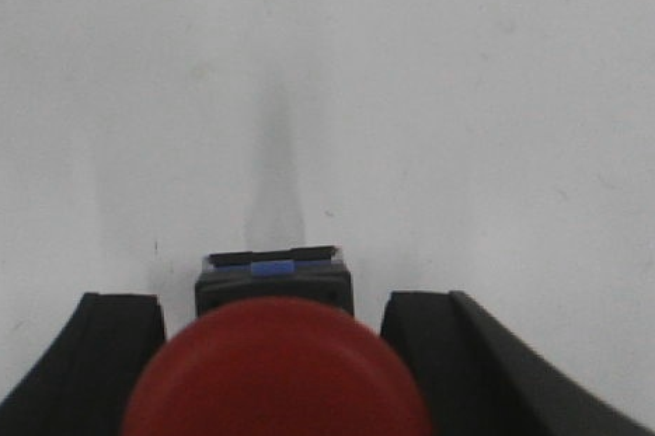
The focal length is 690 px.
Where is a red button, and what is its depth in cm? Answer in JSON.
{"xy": [277, 410], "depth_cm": 8.6}
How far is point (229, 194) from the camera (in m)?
0.171
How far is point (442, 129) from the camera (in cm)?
17.2
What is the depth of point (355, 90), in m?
0.171
